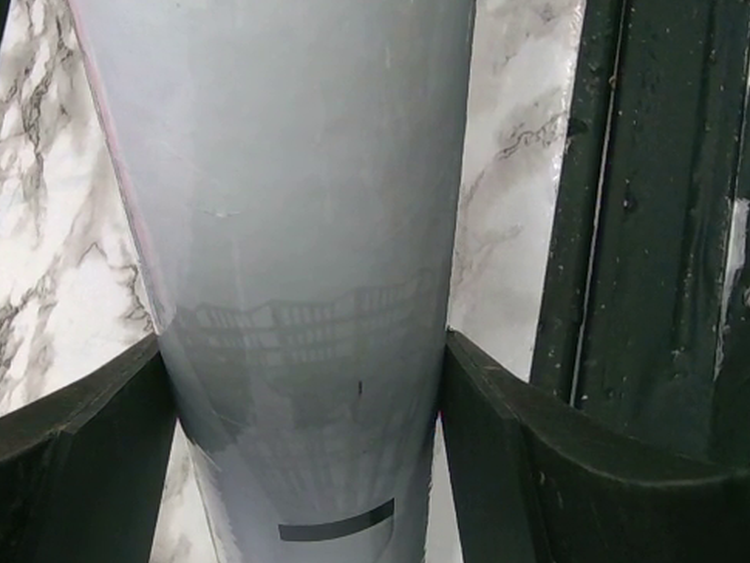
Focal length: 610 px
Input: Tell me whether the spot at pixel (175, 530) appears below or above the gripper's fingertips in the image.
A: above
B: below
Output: B
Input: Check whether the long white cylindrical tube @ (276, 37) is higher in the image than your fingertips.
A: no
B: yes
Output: B
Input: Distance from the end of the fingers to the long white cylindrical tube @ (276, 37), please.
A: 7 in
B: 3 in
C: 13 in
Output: B
